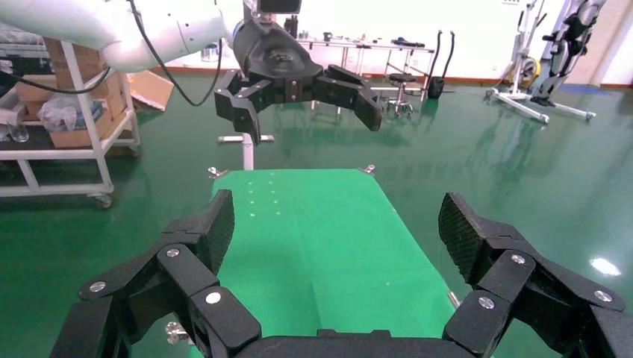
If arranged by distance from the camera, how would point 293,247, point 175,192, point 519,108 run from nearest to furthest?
1. point 293,247
2. point 175,192
3. point 519,108

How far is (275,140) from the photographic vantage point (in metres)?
3.463

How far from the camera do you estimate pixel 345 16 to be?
4646 mm

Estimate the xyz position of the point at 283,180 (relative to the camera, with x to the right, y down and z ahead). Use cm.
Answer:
(-13.4, -0.7, 123.5)

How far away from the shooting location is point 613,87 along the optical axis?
19.444ft

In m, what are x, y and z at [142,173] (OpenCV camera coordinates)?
(-1.314, -0.069, 2.422)

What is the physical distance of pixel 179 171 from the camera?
8.143ft

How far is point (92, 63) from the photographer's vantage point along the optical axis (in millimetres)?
1862

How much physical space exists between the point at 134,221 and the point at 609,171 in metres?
4.221

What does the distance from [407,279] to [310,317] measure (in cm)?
28.0

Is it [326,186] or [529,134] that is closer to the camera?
[326,186]

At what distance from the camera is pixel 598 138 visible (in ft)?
12.848

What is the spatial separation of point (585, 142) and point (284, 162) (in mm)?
3544

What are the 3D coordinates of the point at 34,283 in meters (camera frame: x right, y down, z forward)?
(-1.335, 0.476, 1.516)

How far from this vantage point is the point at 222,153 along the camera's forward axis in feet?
9.069

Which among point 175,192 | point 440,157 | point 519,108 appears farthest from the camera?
point 519,108

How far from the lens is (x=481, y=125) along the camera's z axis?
4057mm

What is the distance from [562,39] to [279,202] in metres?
5.187

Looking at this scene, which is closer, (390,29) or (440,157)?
(440,157)

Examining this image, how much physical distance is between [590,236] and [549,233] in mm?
302

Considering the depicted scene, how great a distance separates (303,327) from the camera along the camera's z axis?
2.333ft

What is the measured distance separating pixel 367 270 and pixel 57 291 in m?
1.500

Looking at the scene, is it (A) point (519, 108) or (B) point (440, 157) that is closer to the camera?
(B) point (440, 157)
